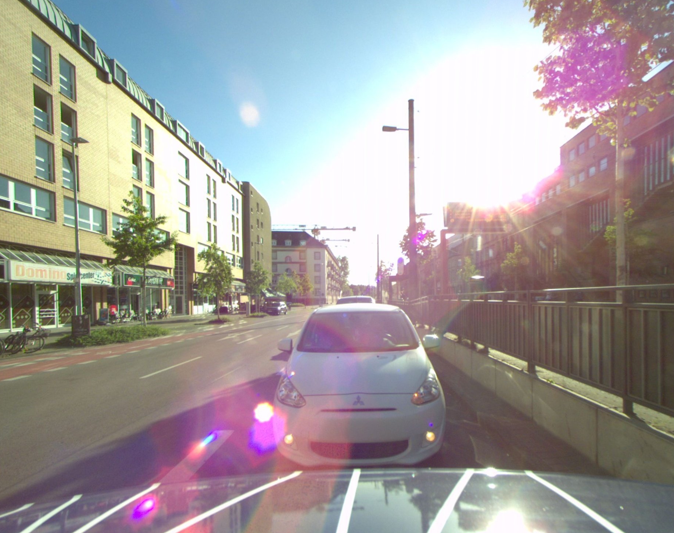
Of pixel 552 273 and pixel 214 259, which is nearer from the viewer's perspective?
pixel 214 259

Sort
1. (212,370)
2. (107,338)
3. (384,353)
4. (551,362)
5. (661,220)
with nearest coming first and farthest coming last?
1. (551,362)
2. (384,353)
3. (212,370)
4. (107,338)
5. (661,220)

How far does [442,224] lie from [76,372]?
10.5 m

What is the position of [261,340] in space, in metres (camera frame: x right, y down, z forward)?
(-3.26, 3.29, 14.78)

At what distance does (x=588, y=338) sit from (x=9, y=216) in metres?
24.2

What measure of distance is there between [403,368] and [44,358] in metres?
14.4

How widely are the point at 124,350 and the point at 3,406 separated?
25.2 feet

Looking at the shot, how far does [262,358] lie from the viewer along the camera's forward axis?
9.97 m

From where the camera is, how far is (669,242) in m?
27.6

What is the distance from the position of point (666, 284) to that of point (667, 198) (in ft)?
31.2

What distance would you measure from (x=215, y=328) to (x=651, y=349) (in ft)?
78.9

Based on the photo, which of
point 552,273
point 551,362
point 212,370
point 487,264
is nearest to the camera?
point 551,362

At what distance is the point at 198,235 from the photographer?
3773cm

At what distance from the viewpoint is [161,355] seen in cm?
1164

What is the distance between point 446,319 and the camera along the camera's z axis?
7.48 metres

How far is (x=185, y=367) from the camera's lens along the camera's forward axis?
355 inches

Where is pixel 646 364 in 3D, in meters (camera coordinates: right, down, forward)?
(2.11, 0.66, 2.08)

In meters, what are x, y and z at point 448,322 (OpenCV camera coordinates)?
(2.48, 1.25, 7.16)

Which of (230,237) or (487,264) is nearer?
(230,237)

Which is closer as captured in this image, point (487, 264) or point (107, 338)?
point (107, 338)

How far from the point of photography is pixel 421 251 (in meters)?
17.1

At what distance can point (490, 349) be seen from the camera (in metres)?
4.82

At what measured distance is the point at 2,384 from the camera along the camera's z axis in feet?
26.4
